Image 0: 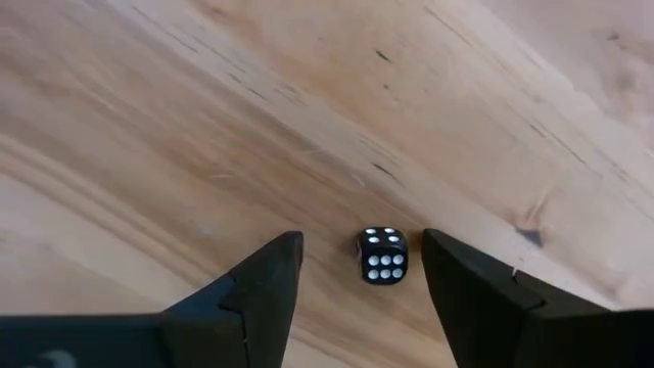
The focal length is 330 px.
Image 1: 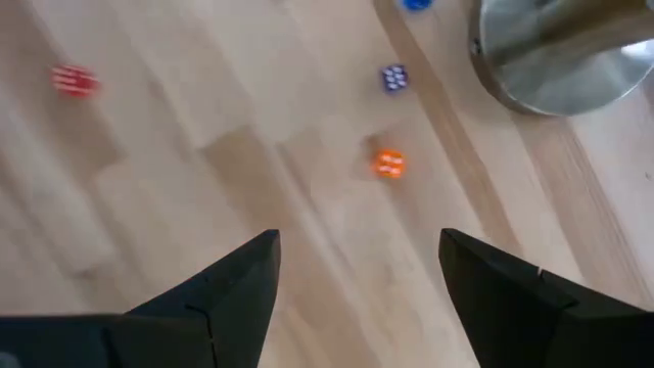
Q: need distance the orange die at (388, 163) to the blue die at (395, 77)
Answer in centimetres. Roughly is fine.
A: 5 cm
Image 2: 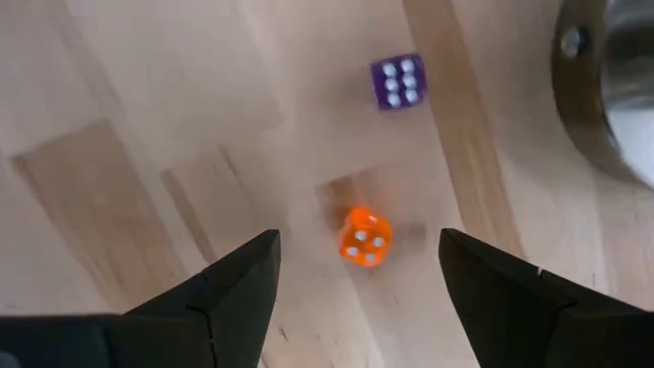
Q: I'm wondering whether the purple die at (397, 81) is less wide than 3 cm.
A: Yes
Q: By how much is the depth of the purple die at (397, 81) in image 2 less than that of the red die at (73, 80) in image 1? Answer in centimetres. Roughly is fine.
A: 10 cm
